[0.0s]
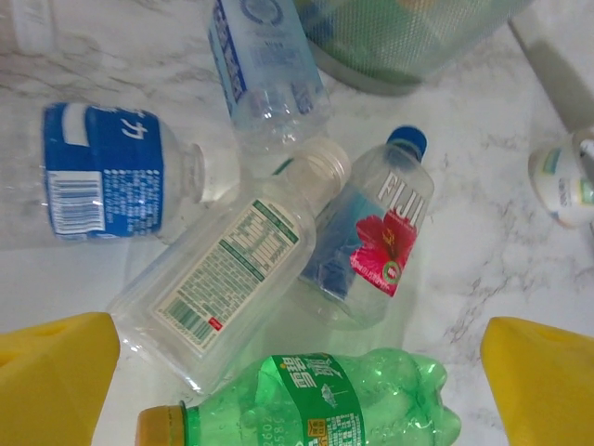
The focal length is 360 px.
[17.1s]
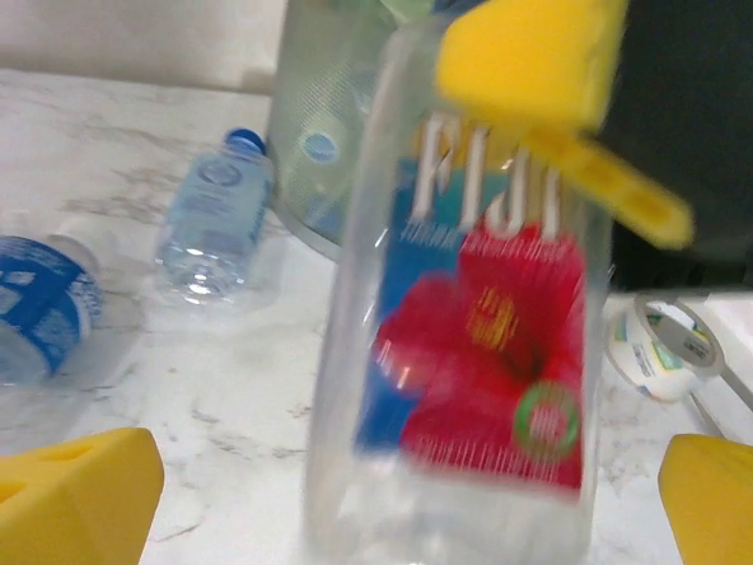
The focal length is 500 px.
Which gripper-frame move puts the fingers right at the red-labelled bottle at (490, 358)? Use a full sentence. Relative to the gripper's fingertips, the red-labelled bottle at (490, 358) is positioned 1.5 centimetres to the right, 1.8 centimetres up and 0.8 centimetres forward.
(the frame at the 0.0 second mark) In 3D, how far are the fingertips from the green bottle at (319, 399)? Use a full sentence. The green bottle at (319, 399) sits 8.3 centimetres from the gripper's fingertips.
